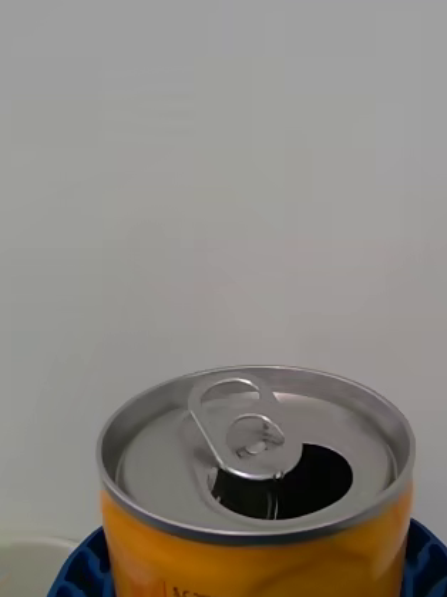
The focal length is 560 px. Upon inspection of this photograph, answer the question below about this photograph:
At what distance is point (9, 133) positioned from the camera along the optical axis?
296 millimetres

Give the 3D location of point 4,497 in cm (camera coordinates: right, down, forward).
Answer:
(-14.0, 12.8, 35.8)

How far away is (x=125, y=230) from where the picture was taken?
0.286 metres

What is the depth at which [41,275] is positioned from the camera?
0.303 m

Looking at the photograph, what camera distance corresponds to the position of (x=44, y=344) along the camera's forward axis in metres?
0.311

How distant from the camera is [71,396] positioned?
31.4 centimetres

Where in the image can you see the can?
(256, 544)

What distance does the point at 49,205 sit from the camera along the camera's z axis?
295mm

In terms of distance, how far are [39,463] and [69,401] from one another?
52mm

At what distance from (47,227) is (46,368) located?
7.8 cm

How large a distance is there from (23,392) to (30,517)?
9.5cm

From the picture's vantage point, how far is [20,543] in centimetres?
35.6

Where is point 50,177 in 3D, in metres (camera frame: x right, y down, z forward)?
(-0.087, -0.061, 0.293)

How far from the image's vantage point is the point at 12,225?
0.994 ft
